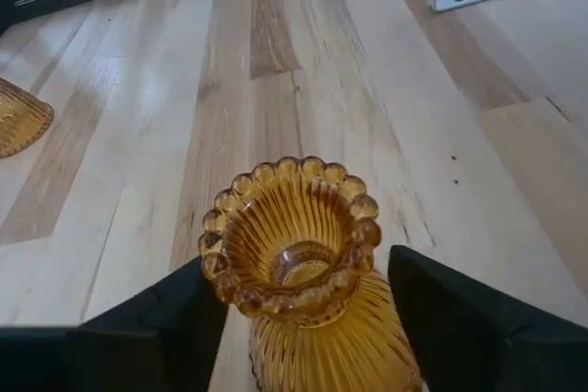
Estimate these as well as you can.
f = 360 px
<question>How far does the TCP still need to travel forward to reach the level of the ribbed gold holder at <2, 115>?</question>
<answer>Around 18.9 cm to go.</answer>
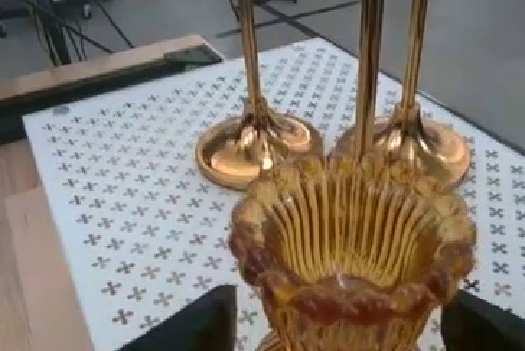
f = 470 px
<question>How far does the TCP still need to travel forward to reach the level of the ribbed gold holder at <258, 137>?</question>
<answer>Around 13.2 cm to go.</answer>
